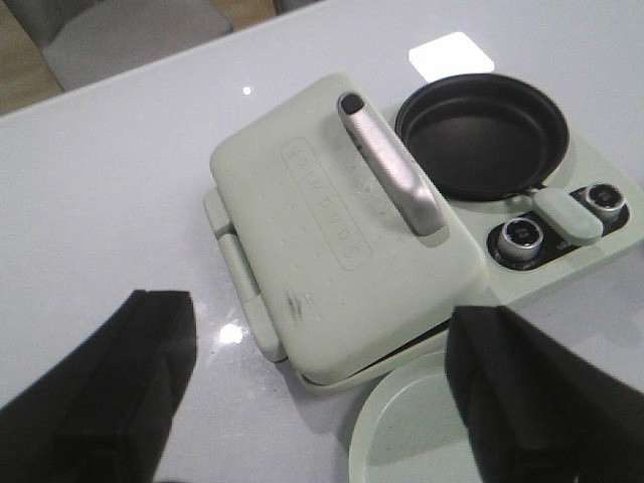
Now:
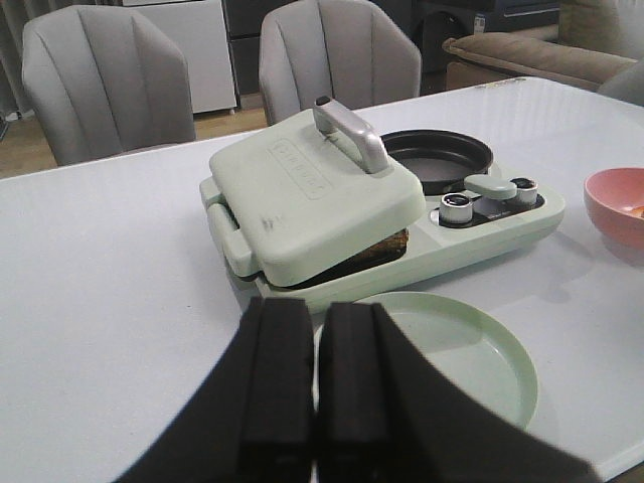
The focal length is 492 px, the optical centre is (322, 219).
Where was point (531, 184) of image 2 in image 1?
[618, 198]
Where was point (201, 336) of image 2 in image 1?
[231, 397]
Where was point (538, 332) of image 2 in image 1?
hidden
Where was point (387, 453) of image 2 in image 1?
on the gripper
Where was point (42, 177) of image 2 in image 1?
[12, 123]
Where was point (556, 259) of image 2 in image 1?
[630, 273]
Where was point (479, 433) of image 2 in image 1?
on the gripper
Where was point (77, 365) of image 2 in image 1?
hidden
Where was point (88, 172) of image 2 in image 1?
[63, 113]
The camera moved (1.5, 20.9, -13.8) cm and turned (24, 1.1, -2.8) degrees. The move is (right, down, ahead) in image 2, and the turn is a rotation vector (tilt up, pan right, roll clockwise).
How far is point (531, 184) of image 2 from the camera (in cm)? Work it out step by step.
Same point in image 1: (618, 198)
Lens distortion: small
Corrected for the turn = (618, 198) rotated by (-24, -1.1, 2.8) degrees = (624, 428)
Shift in y = 428 − 184 = 244 px
Pixels from centre = 428 − 219 = 209 px
Depth = (focal length × move down − pixels from centre × move ahead) / shift = (492 × 20.9 − 209 × (-13.8)) / 244 = (10282.8 − (-2884.2)) / 244 = 13167 / 244 = 54.0 cm
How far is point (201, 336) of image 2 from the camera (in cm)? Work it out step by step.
Same point in image 1: (231, 397)
Lens distortion: small
Corrected for the turn = (231, 397) rotated by (-24, -1.1, 2.8) degrees = (175, 687)
Shift in y = 687 − 336 = 351 px
Pixels from centre = 687 − 219 = 468 px
Depth = (focal length × move down − pixels from centre × move ahead) / shift = (492 × 20.9 − 468 × (-13.8)) / 351 = (10282.8 − (-6458.4)) / 351 = 16741.2 / 351 = 47.7 cm
